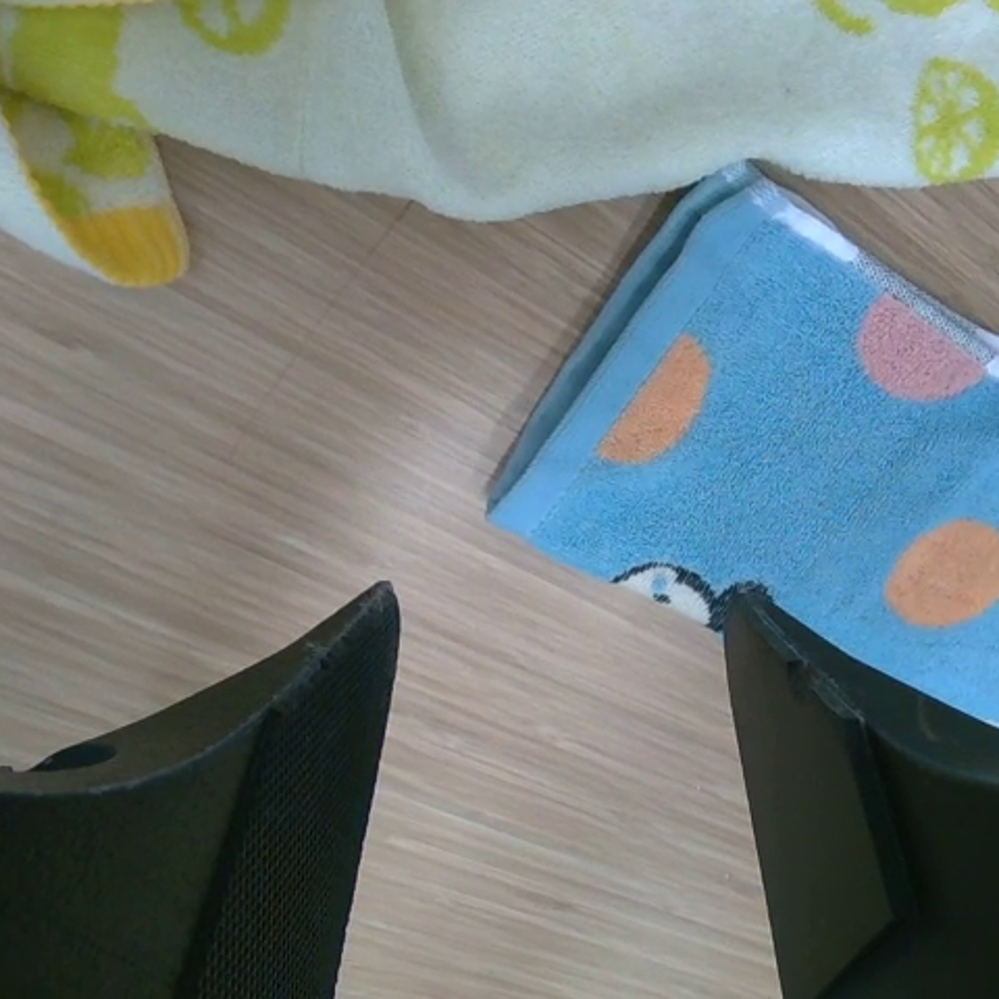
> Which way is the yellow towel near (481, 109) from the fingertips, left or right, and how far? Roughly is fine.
left by 2 cm
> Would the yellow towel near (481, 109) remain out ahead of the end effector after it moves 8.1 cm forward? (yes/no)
yes
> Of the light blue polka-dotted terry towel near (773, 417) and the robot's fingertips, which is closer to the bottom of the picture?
the robot's fingertips
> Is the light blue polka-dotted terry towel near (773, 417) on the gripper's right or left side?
right
